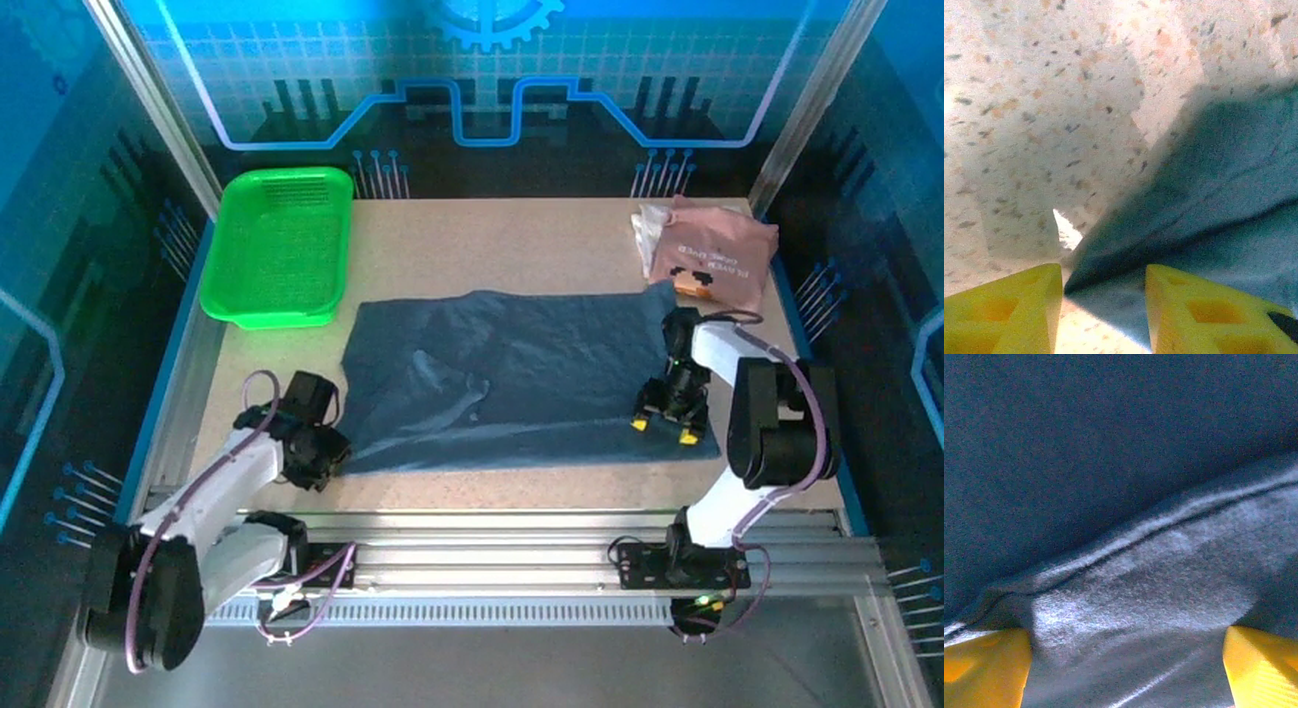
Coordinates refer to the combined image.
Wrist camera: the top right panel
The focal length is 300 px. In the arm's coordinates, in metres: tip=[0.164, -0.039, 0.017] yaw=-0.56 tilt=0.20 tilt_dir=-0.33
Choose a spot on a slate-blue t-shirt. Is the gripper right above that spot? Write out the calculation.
Slate-blue t-shirt: at (1252, 185)
Going straight down, the gripper lands at: (1100, 267)
Gap right in the image ≈ 0.049 m
Gap up in the image ≈ 0.026 m
Image right, in the arm's axes = (cos(yaw), sin(yaw)) = (cos(-0.56), sin(-0.56)) = (0.847, -0.531)
Image up, in the arm's axes = (-sin(yaw), cos(yaw)) = (0.531, 0.847)
Move = gap right × image right + gap up × image up = 0.049 × (0.847, -0.531) + 0.026 × (0.531, 0.847) = (0.055, -0.004) m
New position = tip + move = (0.164, -0.039) + (0.055, -0.004) = (0.219, -0.043) m
Length of the move = √(0.055² + (-0.004)²) = 0.055 m
Lined up (within 0.02 m)? 0.055 ≥ 0.02, so no
